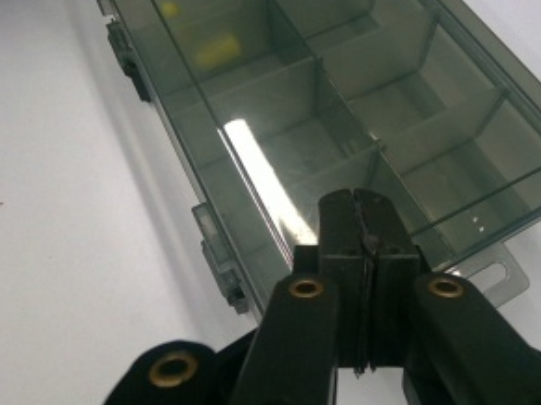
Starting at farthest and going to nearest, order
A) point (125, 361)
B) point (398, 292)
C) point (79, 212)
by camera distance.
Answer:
point (79, 212), point (125, 361), point (398, 292)

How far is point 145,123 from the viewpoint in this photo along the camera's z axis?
0.209m

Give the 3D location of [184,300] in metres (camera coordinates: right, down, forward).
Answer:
(-0.035, 0.040, 0.172)

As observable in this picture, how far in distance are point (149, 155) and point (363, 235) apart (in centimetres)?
14.4

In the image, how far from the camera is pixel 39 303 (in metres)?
0.177

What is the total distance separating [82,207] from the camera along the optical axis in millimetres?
194

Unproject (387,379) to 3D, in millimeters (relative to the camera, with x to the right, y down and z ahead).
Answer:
(45, 69, 152)

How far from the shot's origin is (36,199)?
197 mm

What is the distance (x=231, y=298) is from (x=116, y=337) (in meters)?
0.057

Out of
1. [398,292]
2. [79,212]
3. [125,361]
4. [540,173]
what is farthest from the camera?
[79,212]

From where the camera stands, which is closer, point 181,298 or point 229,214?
point 229,214

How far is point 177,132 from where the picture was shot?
150 mm

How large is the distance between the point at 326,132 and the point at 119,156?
100 mm

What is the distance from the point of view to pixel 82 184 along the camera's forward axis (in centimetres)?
19.8

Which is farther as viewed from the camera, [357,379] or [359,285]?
[357,379]

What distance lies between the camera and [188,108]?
154 mm

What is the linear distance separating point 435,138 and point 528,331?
0.088 m

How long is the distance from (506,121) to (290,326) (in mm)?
144

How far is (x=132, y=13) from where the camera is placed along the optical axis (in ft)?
0.578

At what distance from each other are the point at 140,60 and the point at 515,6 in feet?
0.693

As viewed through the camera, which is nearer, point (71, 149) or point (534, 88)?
point (534, 88)

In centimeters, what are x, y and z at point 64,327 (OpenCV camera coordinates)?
(-8.2, 5.0, 17.2)

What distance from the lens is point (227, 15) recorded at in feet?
0.614
